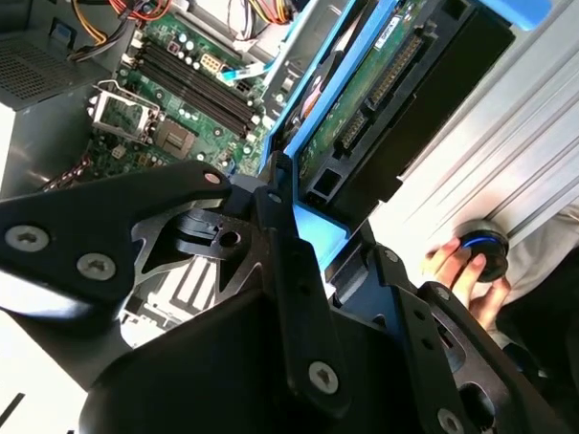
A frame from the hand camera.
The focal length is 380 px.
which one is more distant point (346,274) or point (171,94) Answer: Looks like point (171,94).
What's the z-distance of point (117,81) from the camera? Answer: That's 41.0 cm.
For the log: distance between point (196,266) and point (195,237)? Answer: That's roughly 41.2 cm.
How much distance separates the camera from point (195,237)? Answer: Roughly 10.8 cm from the viewpoint.
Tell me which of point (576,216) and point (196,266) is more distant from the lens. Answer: Point (576,216) lies farther out.
